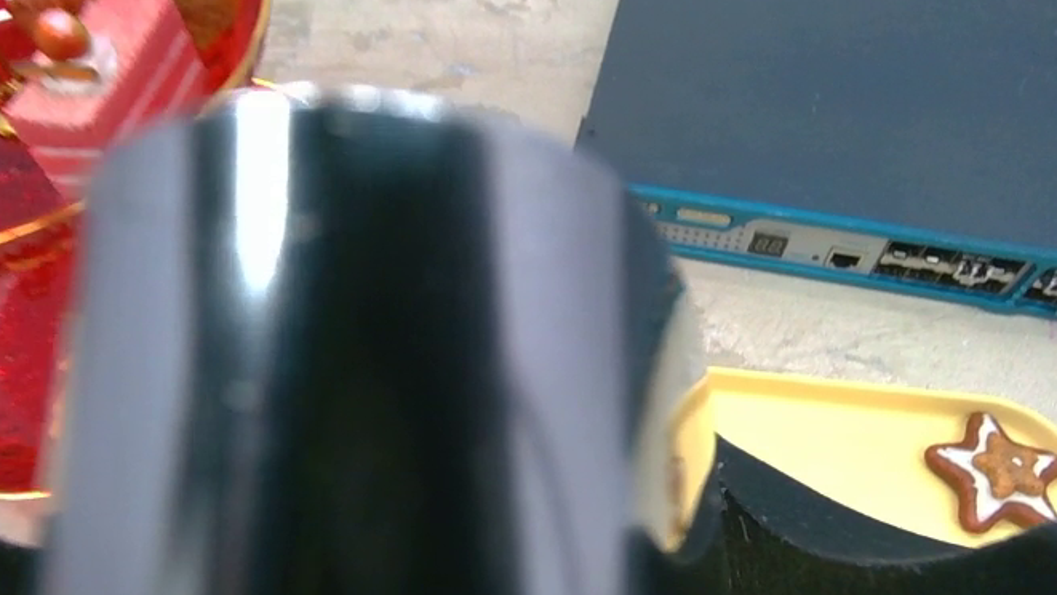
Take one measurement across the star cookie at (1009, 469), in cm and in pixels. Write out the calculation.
True size ≈ 3.9 cm
Endpoints: (958, 499), (1043, 451)
Apparent size = √((1043 − 958)² + (499 − 451)²) = 98 px
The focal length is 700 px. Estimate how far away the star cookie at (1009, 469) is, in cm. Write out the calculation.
Depth = focal length × true size / apparent size = 700 × 3.9 / 98 = 27.9 cm
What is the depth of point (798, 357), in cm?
31.6
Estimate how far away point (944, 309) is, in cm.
32.9
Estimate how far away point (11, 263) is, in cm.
18.8
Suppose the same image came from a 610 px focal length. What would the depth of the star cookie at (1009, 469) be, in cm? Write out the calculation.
Depth = focal length × true size / apparent size = 610 × 3.9 / 98 = 24.3 cm
